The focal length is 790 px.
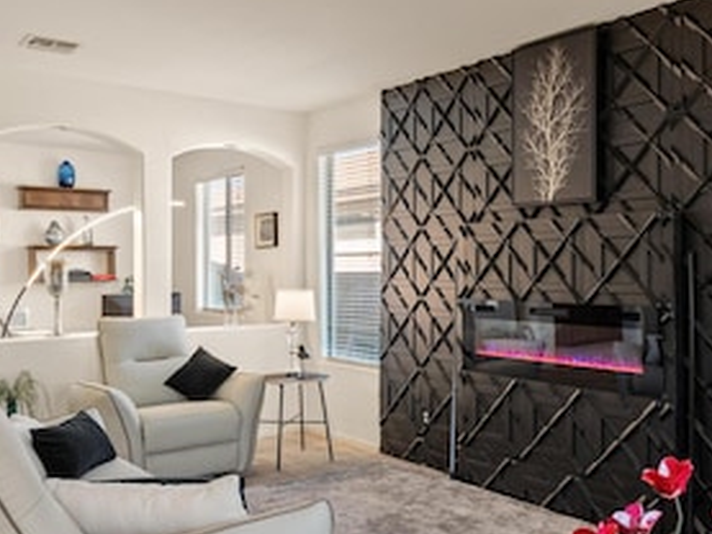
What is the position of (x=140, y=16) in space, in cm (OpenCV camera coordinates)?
(-115, -135, 463)

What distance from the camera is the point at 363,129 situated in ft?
21.3

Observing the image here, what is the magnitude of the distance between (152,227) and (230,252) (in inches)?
99.3

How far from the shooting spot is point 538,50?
4.70 meters

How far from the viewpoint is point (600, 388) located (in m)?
4.25

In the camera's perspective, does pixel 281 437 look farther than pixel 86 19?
Yes

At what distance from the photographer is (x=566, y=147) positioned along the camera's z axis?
4478 mm

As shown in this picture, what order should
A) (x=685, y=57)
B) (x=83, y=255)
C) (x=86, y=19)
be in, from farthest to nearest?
(x=83, y=255) → (x=86, y=19) → (x=685, y=57)

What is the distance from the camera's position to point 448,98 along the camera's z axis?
548 cm

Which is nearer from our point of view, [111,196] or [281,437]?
[281,437]

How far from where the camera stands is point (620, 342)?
416 centimetres

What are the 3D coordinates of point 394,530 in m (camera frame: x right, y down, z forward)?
(0.21, 1.40, 4.11)

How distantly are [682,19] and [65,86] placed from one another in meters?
4.23

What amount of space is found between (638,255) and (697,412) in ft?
2.87

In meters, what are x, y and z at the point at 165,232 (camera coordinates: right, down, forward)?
(-1.44, -0.25, 6.40)

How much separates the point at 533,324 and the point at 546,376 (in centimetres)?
33

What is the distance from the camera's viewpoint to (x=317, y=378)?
225 inches

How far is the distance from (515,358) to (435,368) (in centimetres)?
84

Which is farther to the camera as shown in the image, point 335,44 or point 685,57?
point 335,44

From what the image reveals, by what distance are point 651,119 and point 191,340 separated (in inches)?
151

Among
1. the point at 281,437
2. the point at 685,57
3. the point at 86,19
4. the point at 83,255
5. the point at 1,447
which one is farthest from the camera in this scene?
the point at 83,255

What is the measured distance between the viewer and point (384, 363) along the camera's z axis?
611 cm

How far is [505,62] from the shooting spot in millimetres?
5030
